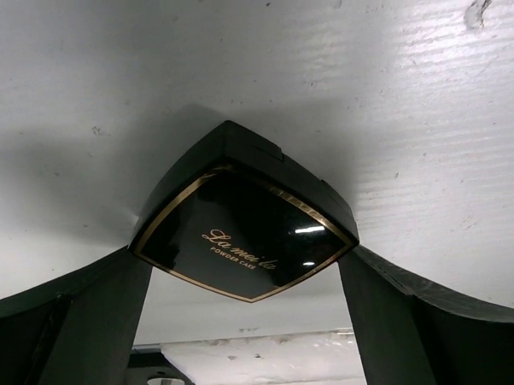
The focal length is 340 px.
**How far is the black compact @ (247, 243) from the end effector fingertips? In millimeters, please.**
30

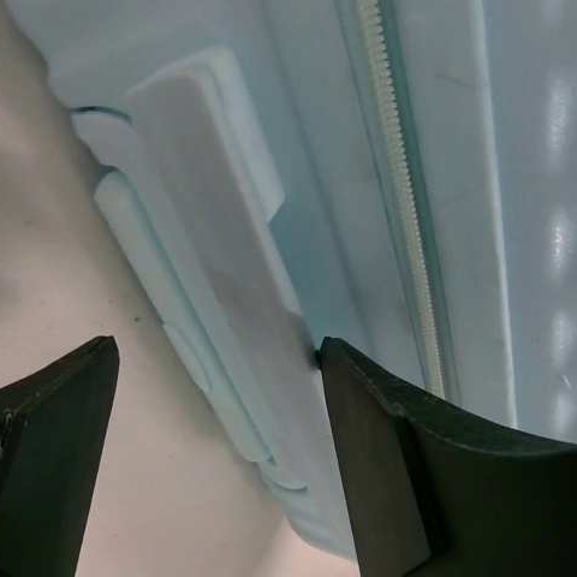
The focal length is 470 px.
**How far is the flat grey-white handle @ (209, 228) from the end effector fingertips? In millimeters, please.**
39

